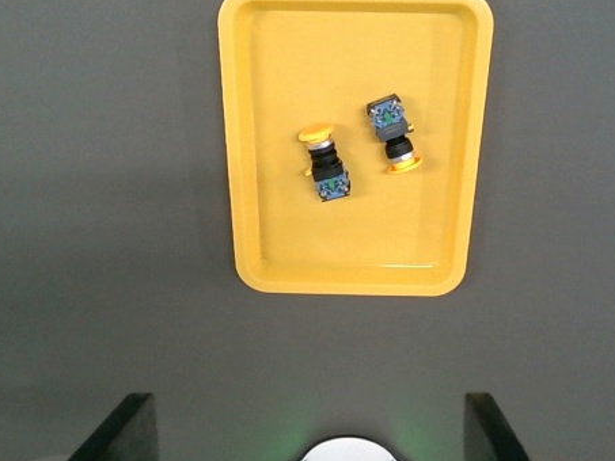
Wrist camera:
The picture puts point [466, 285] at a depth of twenty-five inches.
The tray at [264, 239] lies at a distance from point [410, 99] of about nine inches.
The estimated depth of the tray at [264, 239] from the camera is twenty-five inches.
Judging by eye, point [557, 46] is twenty-one inches from the camera.
